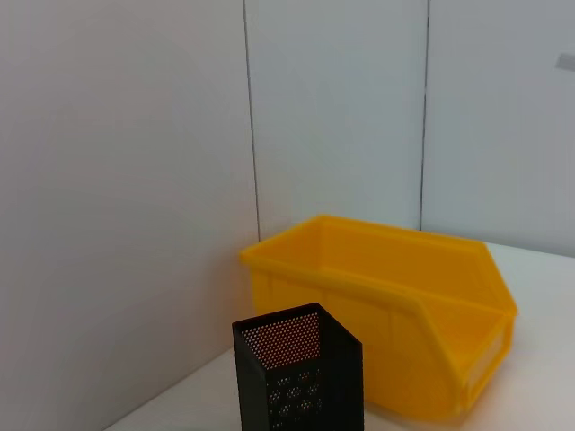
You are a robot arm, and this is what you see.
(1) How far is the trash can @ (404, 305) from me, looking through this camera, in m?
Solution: Roughly 0.418 meters.
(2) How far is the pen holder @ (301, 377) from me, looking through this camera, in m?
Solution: Roughly 0.361 meters.
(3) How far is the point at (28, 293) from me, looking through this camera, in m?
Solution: Roughly 0.398 meters.
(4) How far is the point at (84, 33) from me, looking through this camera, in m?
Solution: Roughly 0.399 meters.
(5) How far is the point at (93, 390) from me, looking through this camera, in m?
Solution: Roughly 0.456 meters.
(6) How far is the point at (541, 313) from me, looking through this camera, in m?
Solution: Roughly 0.629 meters.
